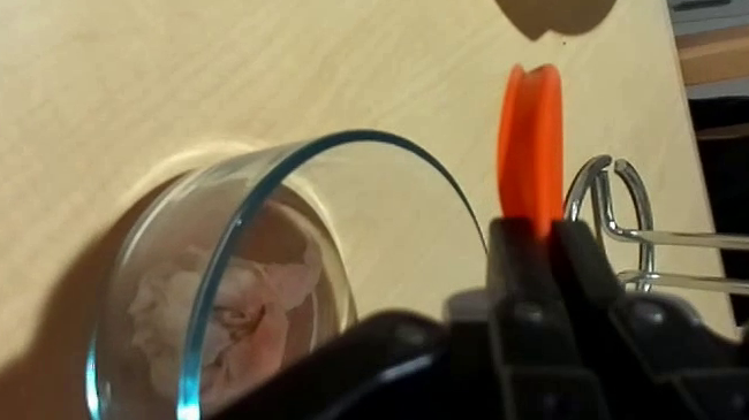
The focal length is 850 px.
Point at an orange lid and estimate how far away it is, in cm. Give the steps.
Position in the image: (528, 167)
Edges: (497, 153), (562, 151)
Apparent size = sqrt((562 - 497)^2 + (153 - 151)^2) = 65 px
Actual size ≈ 1.3 cm
Distance = focal length * actual size / apparent size = 850 * 1.3 / 65 = 17.0 cm
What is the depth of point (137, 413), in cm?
28.1
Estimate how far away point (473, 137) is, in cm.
45.7
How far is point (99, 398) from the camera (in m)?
0.282
